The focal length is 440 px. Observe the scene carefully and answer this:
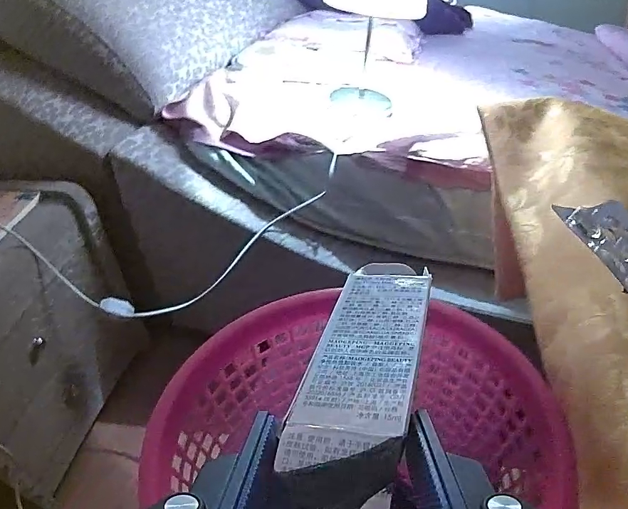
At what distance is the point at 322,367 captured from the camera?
12.1 centimetres

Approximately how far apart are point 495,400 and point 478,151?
494 millimetres

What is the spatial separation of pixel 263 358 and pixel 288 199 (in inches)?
18.38

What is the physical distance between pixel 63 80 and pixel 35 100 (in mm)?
71

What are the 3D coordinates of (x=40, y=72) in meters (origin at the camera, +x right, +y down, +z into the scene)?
(-0.536, -0.378, 0.694)

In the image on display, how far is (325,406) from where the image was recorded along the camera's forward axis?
0.110 metres

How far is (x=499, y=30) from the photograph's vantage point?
1445 mm

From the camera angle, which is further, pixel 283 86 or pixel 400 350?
pixel 283 86

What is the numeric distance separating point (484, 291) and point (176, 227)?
0.518 metres

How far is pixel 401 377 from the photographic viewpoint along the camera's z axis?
11.4 cm

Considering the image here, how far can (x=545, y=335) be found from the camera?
0.714ft

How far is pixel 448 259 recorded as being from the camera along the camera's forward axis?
0.684 metres

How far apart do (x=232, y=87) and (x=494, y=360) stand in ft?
2.352

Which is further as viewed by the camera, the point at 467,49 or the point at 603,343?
the point at 467,49

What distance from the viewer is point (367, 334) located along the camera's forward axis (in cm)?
13.0

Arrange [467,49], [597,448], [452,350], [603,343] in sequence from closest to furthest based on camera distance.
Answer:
[597,448]
[603,343]
[452,350]
[467,49]

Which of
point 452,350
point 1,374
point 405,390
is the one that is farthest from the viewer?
point 1,374

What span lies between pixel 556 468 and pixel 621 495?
1.97 inches

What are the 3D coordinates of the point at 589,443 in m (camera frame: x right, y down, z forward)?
(0.119, 0.078, 0.150)

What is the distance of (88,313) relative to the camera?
2.360ft

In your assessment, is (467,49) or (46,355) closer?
(46,355)

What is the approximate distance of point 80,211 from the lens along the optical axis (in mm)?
673

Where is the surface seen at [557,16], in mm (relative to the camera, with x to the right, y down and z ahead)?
(1817, -1940, 2688)
